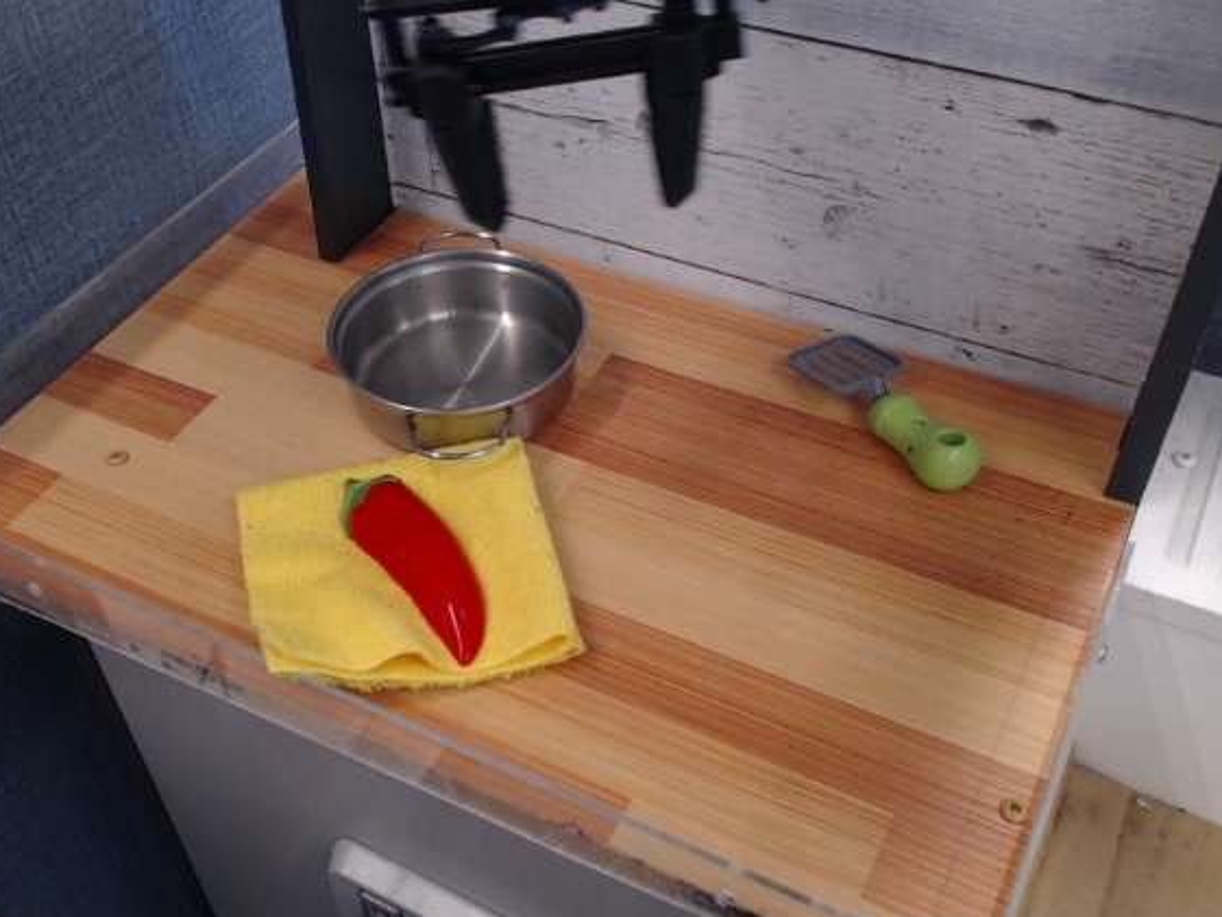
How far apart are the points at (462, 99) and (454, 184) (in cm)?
2.6
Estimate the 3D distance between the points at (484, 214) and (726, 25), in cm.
8.6
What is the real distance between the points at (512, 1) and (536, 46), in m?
0.021
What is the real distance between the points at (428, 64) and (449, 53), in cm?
0.7
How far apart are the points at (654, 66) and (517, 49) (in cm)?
4.2
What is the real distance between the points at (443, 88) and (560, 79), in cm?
3.3
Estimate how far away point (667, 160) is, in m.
0.374
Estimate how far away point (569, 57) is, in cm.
36.7
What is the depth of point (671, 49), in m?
0.355
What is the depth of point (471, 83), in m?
0.366
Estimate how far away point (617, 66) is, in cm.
36.8
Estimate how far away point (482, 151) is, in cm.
37.7
